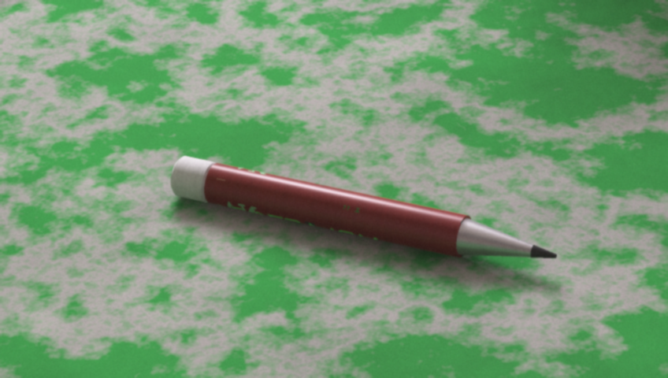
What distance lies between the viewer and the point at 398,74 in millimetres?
724

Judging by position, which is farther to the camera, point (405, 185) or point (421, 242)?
point (405, 185)

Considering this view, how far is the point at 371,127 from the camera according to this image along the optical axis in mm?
691

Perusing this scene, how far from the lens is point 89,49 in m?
0.75

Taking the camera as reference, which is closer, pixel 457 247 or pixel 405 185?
pixel 457 247

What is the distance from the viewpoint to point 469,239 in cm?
60.8

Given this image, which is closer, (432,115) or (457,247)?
(457,247)

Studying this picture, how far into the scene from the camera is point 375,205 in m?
0.62

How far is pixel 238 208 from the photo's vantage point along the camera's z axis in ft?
2.11

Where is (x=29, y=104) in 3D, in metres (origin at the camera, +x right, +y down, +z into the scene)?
(-0.112, -0.031, 0.719)

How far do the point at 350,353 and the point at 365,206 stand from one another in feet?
0.21

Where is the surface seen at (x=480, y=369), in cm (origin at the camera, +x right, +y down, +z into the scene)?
(4.2, 5.2, 56.7)

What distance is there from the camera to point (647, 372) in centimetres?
56.1

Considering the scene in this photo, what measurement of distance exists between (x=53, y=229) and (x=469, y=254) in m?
0.14

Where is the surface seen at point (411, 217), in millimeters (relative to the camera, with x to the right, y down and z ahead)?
(24, 9, 615)

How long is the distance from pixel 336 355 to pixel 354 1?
9.33 inches

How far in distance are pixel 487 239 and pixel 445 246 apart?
0.01 meters

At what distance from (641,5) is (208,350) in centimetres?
26.7

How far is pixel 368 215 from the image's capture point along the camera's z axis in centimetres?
62.1

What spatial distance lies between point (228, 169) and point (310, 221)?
1.36 inches

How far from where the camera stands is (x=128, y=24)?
2.530 ft
